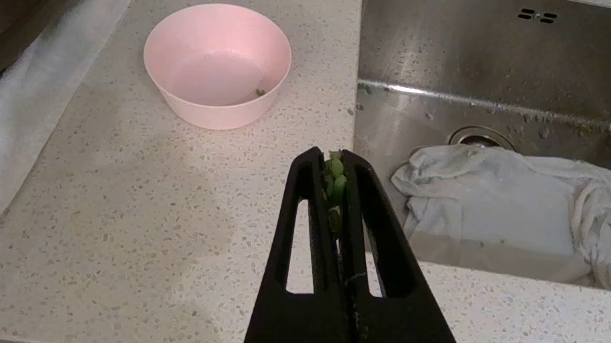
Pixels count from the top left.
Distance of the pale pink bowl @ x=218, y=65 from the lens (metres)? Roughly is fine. 0.42 metres
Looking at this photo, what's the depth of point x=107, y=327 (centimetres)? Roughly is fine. 27 centimetres
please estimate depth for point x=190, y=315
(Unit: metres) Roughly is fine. 0.28 metres
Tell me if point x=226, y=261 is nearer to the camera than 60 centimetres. yes
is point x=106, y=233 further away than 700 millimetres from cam no
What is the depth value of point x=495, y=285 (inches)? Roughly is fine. 13 inches
